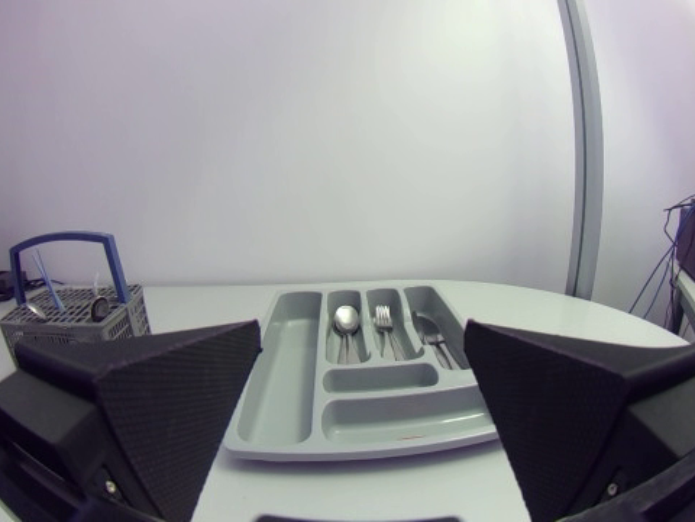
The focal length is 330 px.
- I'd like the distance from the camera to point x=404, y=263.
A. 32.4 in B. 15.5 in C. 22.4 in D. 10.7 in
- A
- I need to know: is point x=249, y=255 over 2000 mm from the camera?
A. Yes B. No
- B
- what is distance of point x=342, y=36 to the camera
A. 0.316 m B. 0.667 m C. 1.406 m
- B
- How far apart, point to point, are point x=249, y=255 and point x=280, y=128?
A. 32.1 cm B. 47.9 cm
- A
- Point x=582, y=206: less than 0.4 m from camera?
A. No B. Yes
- A
